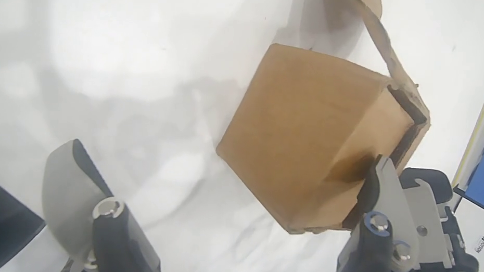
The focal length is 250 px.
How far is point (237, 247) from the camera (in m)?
0.246
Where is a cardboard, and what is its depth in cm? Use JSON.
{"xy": [312, 120], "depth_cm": 12.5}
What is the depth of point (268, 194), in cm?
13.8
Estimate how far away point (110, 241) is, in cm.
7.6
